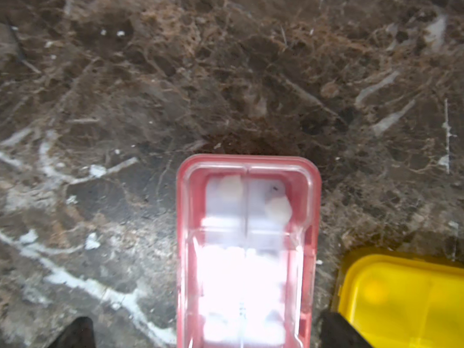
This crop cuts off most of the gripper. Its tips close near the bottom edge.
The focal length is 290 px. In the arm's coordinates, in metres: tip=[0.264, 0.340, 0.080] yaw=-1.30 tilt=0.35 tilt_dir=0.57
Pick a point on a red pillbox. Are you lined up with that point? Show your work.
Red pillbox: at (248, 267)
Where the gripper would land: (221, 255)
Gap right in the image ≈ 0.013 m
Gap up in the image ≈ -0.005 m
Image right, in the arm's axes = (cos(yaw), sin(yaw)) = (cos(-1.30), sin(-1.30)) = (0.267, -0.964)
Image up, in the arm's axes = (-sin(yaw), cos(yaw)) = (0.964, 0.267)
Move = gap right * image right + gap up * image up = 0.013 * (0.267, -0.964) + (-0.005) * (0.964, 0.267) = (-0.001, -0.014) m
Target = tip + move = (0.264, 0.340) + (-0.001, -0.014) = (0.263, 0.326) m
Length of the move = sqrt((-0.001)^2 + (-0.014)^2) = 0.014 m
Lined up (within 0.02 m)? 0.014 < 0.02, so yes
